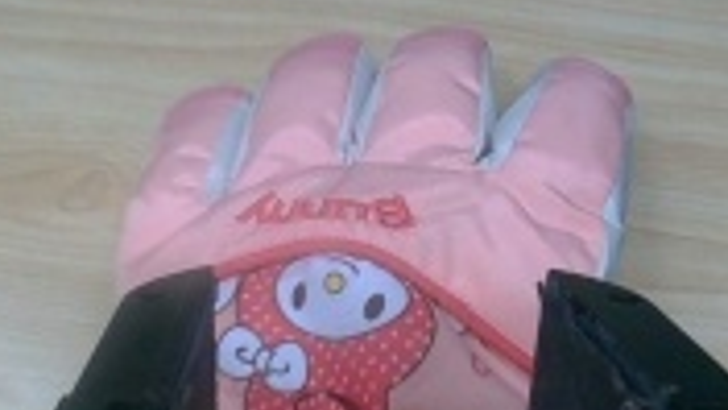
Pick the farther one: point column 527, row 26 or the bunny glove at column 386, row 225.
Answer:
My answer is point column 527, row 26.
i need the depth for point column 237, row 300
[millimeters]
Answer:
Approximately 167 mm.
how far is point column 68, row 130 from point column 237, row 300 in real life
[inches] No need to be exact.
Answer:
I'd say 4 in.
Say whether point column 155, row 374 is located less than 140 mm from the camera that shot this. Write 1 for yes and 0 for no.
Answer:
1
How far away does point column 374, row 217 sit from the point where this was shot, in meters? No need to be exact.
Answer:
0.17 m, roughly.
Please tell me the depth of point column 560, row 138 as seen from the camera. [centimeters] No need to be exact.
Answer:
Estimated at 19 cm.
